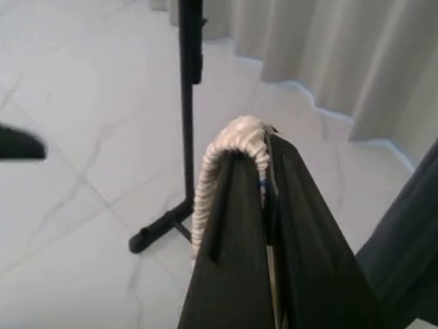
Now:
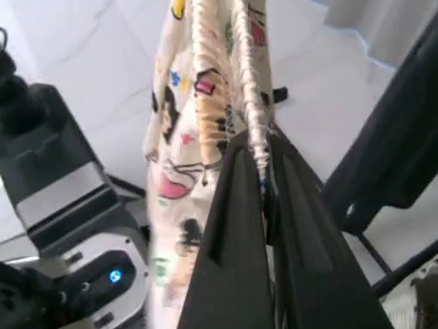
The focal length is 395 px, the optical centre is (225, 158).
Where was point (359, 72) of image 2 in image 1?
[313, 127]
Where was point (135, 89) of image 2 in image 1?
[55, 201]
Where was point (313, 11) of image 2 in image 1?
[246, 68]
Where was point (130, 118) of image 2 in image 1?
[54, 243]
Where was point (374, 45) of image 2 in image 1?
[320, 95]
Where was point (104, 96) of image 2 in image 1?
[14, 220]
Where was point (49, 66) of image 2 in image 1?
out of view
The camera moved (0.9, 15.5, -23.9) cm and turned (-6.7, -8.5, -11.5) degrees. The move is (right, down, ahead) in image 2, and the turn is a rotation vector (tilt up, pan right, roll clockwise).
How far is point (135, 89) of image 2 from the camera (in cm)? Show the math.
Match in image 1: (55, 201)
Lens distortion: small
Without the rotation = (55, 201) rotated by (6.7, 8.5, 11.5) degrees = (120, 127)
Disparity in y = 127 - 89 = 38 px
Pixels from centre = 127 - 158 = -31 px
Depth = (focal length * move down - pixels from centre * move ahead) / disparity = (395 * 15.5 - (-31) * (-23.9)) / 38 = (6122.5 - 740.9) / 38 = 5381.6 / 38 = 141.6 cm
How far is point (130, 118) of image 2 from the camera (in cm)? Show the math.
Match in image 1: (54, 243)
Lens distortion: small
Without the rotation = (54, 243) rotated by (6.7, 8.5, 11.5) degrees = (113, 165)
Disparity in y = 165 - 118 = 47 px
Pixels from centre = 165 - 158 = 7 px
Depth = (focal length * move down - pixels from centre * move ahead) / disparity = (395 * 15.5 - 7 * (-23.9)) / 47 = (6122.5 - (-167.3)) / 47 = 6289.8 / 47 = 133.8 cm
